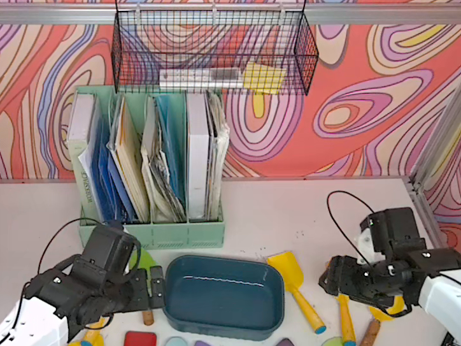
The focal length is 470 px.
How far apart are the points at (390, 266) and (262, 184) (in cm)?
67.2
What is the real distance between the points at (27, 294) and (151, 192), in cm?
51.5
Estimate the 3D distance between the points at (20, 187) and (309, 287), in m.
0.782
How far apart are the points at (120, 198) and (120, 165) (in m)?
0.073
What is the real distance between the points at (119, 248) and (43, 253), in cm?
15.8
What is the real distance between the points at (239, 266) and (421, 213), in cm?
54.2
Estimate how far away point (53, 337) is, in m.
0.527
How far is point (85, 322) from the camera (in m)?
0.576
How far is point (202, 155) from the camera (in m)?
0.990
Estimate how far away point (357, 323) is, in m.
0.961
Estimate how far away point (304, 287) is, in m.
1.022
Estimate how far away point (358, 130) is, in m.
1.158
